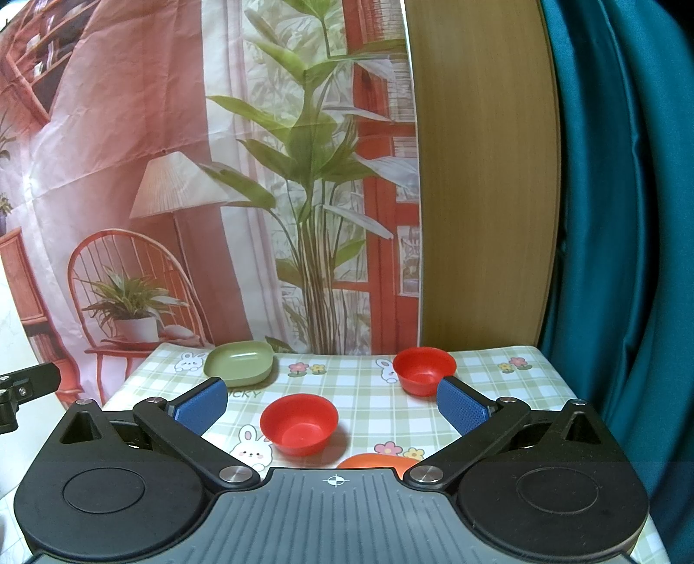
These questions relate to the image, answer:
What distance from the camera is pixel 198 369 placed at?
66.7cm

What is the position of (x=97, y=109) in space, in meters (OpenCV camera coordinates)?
(-0.524, -0.432, 0.484)

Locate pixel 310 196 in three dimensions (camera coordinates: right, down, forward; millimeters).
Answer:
(-39, -200, 589)

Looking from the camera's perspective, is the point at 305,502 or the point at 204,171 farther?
the point at 204,171

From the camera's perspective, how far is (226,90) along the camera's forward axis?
1.612ft

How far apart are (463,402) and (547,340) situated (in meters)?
0.720

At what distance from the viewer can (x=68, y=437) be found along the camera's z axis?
0.061 metres

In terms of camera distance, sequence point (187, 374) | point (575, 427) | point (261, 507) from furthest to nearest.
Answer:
point (187, 374), point (575, 427), point (261, 507)

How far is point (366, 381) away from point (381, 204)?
0.337m

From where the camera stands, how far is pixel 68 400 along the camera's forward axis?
2.747 feet

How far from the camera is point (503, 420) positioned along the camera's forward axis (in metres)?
0.075

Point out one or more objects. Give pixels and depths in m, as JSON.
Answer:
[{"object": "backdrop", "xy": [130, 173], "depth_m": 0.557}, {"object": "green square plate", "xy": [239, 362], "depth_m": 0.685}, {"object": "orange dish", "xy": [375, 460], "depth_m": 0.398}, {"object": "checked table", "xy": [369, 392], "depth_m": 0.578}]

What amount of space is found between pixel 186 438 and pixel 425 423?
487mm

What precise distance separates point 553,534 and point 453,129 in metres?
0.644

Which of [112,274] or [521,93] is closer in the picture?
[521,93]

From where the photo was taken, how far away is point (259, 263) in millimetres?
662

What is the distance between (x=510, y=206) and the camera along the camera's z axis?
1.852 ft

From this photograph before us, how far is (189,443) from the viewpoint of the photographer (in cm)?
6.6
